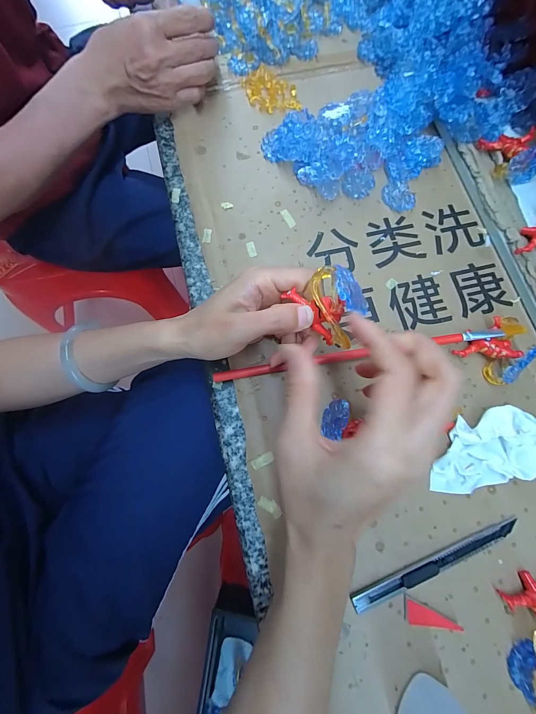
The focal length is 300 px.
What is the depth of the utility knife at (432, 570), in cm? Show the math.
Opposite edges: (352, 605), (514, 524)
True size across the view ~ 13.3 cm
Size in the image = sqrt((514 - 352)**2 + (605 - 524)**2) = 181 px
Depth = focal length * true size / size in the image = 300 * 13.3 / 181 = 22.0 cm
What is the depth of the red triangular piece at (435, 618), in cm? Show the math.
Opposite edges: (405, 604), (463, 631)
True size across the view ~ 4.6 cm
Size in the image = sqrt((463 - 405)**2 + (631 - 604)**2) = 64 px
Depth = focal length * true size / size in the image = 300 * 4.6 / 64 = 21.6 cm
